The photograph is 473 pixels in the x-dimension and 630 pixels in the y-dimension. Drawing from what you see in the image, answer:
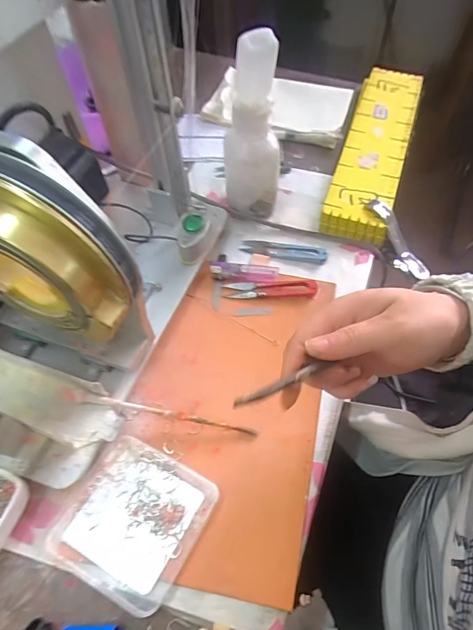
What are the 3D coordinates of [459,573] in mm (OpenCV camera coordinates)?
(143, 165, 209)

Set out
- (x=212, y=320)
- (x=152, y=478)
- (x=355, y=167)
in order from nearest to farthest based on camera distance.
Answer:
(x=152, y=478)
(x=212, y=320)
(x=355, y=167)

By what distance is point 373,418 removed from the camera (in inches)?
13.81

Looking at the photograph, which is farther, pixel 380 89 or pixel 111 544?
pixel 380 89

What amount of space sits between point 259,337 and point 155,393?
119 mm

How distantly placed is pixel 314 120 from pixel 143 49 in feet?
1.478

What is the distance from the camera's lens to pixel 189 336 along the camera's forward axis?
39.2 centimetres

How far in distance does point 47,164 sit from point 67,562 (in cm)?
27.9

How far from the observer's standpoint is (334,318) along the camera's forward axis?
248 millimetres

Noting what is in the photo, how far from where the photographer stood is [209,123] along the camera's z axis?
0.597 metres

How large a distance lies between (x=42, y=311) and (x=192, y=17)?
262mm

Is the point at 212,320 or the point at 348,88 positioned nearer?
the point at 212,320

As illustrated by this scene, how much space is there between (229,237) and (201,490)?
0.304 metres

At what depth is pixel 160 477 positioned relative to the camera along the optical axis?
1.009 ft

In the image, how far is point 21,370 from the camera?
34.7 centimetres

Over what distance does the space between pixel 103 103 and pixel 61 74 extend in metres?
0.041

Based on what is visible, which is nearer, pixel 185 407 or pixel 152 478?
pixel 152 478

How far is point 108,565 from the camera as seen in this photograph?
0.888ft

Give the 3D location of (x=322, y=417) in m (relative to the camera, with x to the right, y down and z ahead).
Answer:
(0.081, 0.098, 0.337)

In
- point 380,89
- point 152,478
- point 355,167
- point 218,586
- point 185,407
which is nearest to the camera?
point 218,586

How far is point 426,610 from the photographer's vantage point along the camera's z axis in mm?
263

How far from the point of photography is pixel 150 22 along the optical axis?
0.327 metres

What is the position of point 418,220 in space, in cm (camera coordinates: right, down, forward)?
(85.9, -42.9, 179.2)
